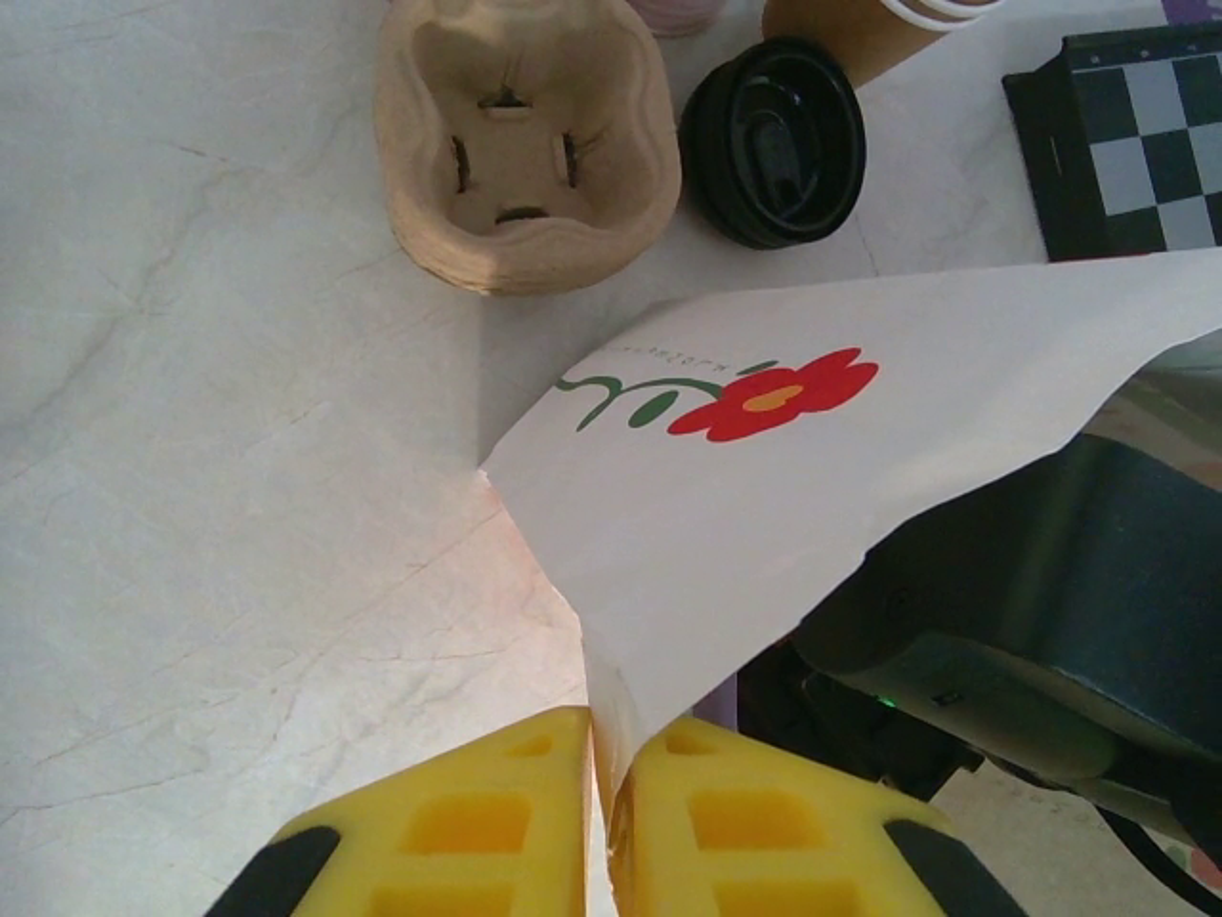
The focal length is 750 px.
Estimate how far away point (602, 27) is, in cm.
27.6
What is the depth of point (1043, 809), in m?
0.41
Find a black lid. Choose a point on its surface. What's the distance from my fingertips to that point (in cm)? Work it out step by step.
Where the fingertips would meet: at (606, 744), depth ≈ 9.3 cm
Black lid: at (774, 128), depth ≈ 35.7 cm
Forward = object depth - fingertip depth = 35.7 - 9.3 = 26.4 cm
Right of the fingertips ≈ 8.2 cm
Down from the fingertips ≈ -19.4 cm
Straight-line distance = √(forward² + right² + down²) = √(26.4² + 8.2² + (-19.4)²) = 33.8 cm
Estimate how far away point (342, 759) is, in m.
0.31
